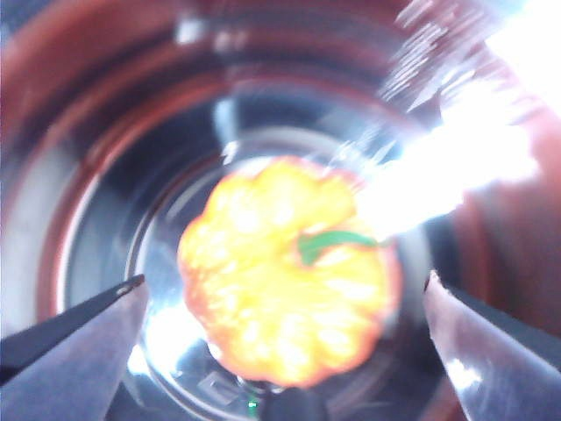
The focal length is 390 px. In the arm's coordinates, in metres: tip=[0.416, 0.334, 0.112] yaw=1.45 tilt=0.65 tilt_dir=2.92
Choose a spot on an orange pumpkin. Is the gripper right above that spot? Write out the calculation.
Orange pumpkin: at (291, 289)
Spot straight below the gripper: (287, 285)
Gap right in the image ~ 0.001 m
Gap up in the image ~ -0.002 m
Image right, in the arm's axes = (cos(yaw), sin(yaw)) = (cos(1.45), sin(1.45)) = (0.121, 0.993)
Image up, in the arm's axes = (-sin(yaw), cos(yaw)) = (-0.993, 0.121)
Move = gap right * image right + gap up * image up = 0.001 * (0.121, 0.993) + (-0.002) * (-0.993, 0.121) = (0.002, 0.001) m
Goal = tip + move = (0.416, 0.334) + (0.002, 0.001) = (0.418, 0.335) m
Length of the move = sqrt(0.002**2 + 0.001**2) = 0.002 m
Lined up (within 0.02 m)? 0.002 < 0.02, so yes
